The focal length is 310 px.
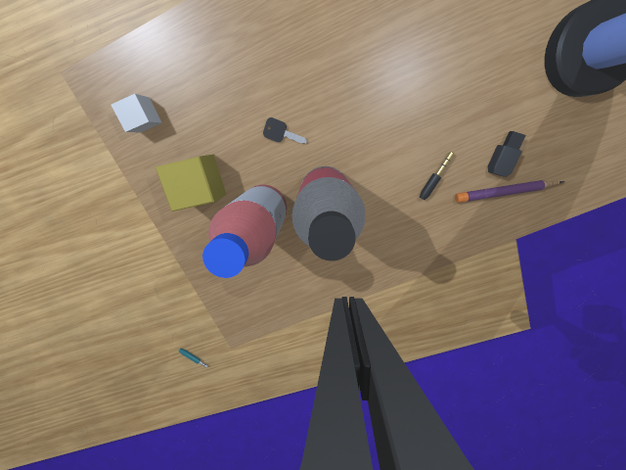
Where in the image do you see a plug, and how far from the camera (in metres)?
(435, 177), 0.355 metres

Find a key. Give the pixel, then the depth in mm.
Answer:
(280, 131), 349 mm

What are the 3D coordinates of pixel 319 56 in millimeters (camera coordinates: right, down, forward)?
(7, -192, 329)

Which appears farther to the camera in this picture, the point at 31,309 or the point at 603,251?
the point at 603,251

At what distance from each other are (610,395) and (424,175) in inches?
68.17

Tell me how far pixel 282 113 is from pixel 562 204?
35.6 cm

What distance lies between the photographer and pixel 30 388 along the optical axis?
18.52 inches

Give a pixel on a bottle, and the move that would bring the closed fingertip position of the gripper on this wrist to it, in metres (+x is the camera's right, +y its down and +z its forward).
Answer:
(328, 225), offset (-0.002, -0.030, 0.090)

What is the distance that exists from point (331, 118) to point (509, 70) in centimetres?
19.8

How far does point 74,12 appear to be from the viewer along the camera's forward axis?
32.1cm

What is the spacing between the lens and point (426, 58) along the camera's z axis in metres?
0.328

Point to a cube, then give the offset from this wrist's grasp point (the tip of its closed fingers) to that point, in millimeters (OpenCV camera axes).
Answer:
(191, 182), offset (-140, -80, 222)

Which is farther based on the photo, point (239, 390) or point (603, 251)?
point (603, 251)

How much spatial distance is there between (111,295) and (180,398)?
7.51 inches

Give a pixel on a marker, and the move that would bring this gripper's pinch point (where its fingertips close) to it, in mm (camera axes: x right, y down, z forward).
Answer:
(504,190), offset (213, -77, 257)

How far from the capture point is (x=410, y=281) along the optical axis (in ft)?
1.338

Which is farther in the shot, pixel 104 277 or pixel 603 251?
pixel 603 251

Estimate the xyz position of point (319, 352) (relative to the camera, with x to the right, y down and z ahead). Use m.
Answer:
(0.009, 0.170, 0.443)

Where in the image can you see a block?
[136, 114]

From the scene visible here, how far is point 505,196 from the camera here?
371 mm

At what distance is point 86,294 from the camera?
42.0 centimetres

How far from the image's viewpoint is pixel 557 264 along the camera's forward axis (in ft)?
3.855

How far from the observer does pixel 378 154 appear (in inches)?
14.11
